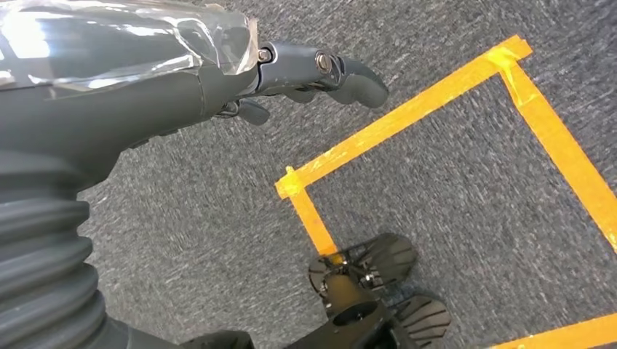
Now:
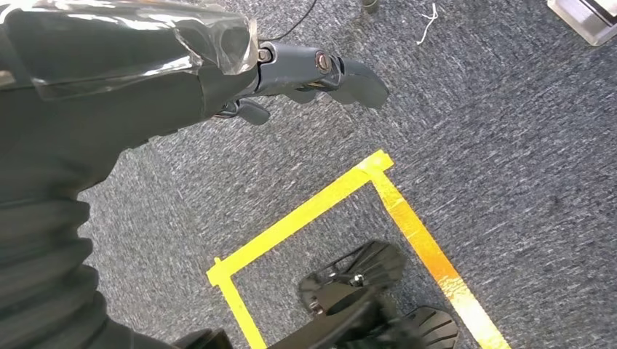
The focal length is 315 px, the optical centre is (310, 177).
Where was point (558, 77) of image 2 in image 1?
out of view
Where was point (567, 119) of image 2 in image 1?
out of view
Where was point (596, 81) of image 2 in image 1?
out of view
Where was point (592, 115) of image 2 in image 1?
out of view
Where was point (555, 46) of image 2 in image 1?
out of view
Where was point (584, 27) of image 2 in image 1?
out of view
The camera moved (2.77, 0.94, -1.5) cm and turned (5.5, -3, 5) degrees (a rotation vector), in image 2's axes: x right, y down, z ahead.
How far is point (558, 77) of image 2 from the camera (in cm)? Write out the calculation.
In image 1: out of view, so can't triangulate
Estimated depth ~ 17.7 cm
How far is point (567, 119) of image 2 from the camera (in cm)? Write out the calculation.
In image 1: out of view, so can't triangulate
Estimated depth ~ 17.6 cm
